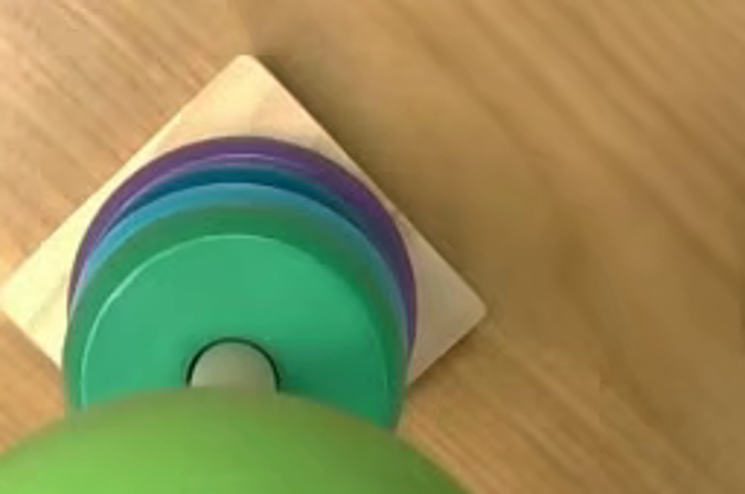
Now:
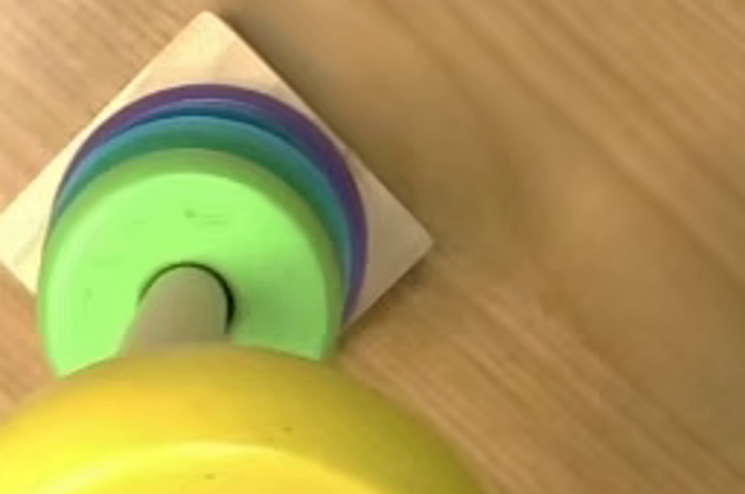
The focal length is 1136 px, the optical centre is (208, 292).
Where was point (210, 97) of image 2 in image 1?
[249, 151]
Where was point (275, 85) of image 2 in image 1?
[318, 138]
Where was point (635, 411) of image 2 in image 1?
[697, 492]
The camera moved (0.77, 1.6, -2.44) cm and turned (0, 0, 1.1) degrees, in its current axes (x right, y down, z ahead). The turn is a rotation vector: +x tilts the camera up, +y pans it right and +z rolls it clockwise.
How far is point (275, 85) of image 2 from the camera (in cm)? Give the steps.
In image 1: (318, 138)
Lens distortion: small
With the camera's turn undone = (318, 138) rotated by (0, 0, -1.1) degrees = (315, 136)
Shift in y = 136 - 85 = 51 px
Pixels from centre = 136 - 292 = -156 px
Depth = (focal length * move down - pixels from centre * move ahead) / shift = (1136 * 1.6 - (-156) * (-2.44)) / 51 = (1817.6 - 380.64) / 51 = 1436.96 / 51 = 28.2 cm
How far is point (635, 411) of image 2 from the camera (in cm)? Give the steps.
In image 1: (697, 492)
Lens distortion: small
With the camera's turn undone = (697, 492) rotated by (0, 0, -1.1) degrees = (701, 483)
Shift in y = 483 - 411 = 72 px
Pixels from centre = 483 - 292 = 191 px
Depth = (focal length * move down - pixels from centre * move ahead) / shift = (1136 * 1.6 - 191 * (-2.44)) / 72 = (1817.6 - (-466.04)) / 72 = 2283.64 / 72 = 31.7 cm
